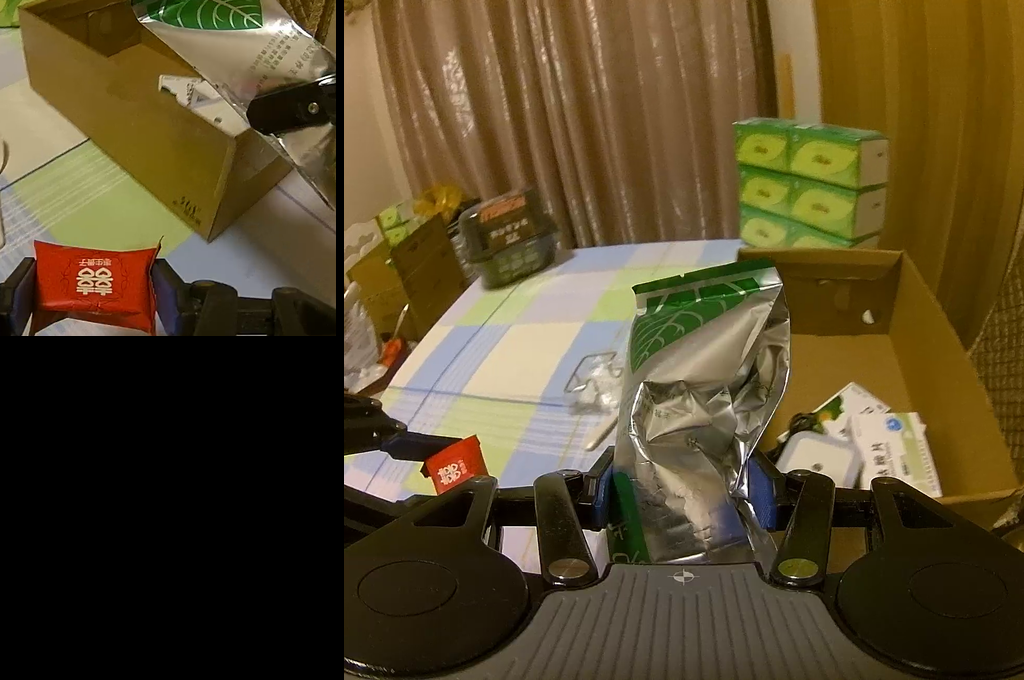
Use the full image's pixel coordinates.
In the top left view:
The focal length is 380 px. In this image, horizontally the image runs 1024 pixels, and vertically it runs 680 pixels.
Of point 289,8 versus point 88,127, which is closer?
point 88,127

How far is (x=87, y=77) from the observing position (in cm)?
35.5

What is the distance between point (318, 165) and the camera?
0.626 feet

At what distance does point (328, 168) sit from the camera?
190 millimetres

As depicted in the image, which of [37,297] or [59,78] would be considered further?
[59,78]

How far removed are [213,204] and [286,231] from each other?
10.4 centimetres

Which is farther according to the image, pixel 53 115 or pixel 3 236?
pixel 53 115

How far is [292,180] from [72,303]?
1.102 ft

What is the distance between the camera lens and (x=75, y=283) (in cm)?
13.2

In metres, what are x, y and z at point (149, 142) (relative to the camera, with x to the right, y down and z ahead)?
(-0.016, -0.023, 0.335)

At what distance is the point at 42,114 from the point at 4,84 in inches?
3.76

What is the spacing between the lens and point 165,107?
29.1 cm

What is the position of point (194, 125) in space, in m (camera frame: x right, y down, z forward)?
(0.020, -0.031, 0.279)

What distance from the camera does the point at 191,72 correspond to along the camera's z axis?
0.545 meters

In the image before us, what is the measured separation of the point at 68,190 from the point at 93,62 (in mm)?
131

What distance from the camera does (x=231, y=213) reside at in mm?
340

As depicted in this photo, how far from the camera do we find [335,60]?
7.27 inches
